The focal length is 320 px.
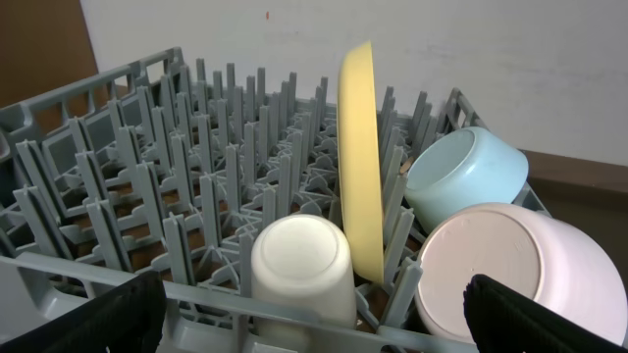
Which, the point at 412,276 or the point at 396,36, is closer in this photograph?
the point at 412,276

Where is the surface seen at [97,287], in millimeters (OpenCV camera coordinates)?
(-116, 59, 167)

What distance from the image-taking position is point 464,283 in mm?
192

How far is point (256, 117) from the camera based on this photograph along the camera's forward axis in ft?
1.82

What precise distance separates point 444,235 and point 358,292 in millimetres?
89

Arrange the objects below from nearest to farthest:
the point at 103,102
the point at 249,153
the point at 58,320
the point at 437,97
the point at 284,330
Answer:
the point at 58,320 → the point at 284,330 → the point at 249,153 → the point at 103,102 → the point at 437,97

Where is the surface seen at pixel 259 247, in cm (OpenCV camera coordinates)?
(-3.2, 4.0, 18.0)

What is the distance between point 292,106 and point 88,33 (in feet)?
1.40

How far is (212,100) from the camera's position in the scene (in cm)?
57.1

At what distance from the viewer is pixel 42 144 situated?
0.33m

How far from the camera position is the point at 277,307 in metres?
0.15

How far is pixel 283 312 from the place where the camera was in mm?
151

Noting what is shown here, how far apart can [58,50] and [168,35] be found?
0.19 meters

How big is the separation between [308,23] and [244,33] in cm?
11.5

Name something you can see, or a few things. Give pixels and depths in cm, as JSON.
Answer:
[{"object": "cup", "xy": [302, 265], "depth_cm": 17.1}]

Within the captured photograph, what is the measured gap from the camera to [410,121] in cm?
56.2

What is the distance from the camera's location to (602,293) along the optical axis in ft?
0.54
